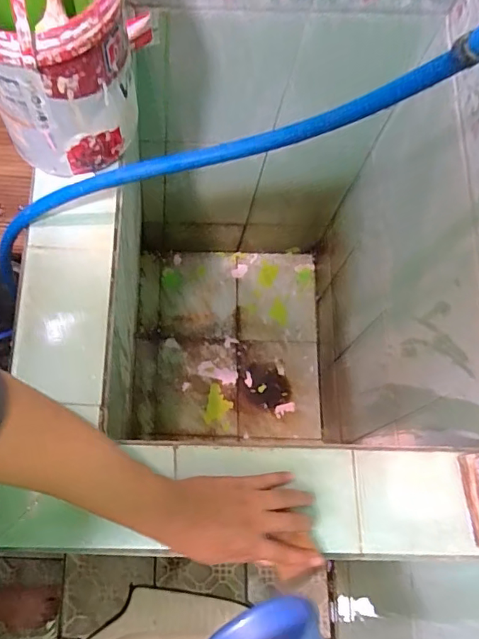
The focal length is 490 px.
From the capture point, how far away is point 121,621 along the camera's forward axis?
37.92 inches

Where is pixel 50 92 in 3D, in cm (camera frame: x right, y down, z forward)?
(-20.9, -23.3, 55.7)

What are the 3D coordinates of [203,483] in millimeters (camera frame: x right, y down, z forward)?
(-39, 171, 487)

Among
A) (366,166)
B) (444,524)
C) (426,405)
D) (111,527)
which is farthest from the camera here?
(366,166)

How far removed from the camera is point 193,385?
4.166 feet

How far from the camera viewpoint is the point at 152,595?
99.9 cm

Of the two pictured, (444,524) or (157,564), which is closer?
(444,524)

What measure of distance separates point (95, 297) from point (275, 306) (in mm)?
841

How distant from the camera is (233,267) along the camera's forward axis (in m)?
1.430

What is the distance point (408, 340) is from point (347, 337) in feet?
1.030

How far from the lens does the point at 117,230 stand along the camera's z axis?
0.662 m

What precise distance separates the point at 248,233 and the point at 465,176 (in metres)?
0.653

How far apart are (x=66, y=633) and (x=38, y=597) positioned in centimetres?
20.9

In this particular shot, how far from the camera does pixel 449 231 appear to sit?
33.77 inches

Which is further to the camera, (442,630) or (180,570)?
(180,570)

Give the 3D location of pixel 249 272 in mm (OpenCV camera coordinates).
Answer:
(10, -108, 1434)

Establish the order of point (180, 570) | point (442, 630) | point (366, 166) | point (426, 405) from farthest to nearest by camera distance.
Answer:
1. point (366, 166)
2. point (180, 570)
3. point (426, 405)
4. point (442, 630)

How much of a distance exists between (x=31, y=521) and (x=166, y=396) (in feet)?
2.504

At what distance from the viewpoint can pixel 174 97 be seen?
3.574 feet

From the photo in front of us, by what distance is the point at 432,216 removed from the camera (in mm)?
933

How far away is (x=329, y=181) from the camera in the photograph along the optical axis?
1.281m

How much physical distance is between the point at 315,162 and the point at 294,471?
0.838 metres

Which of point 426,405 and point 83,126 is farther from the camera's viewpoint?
point 426,405
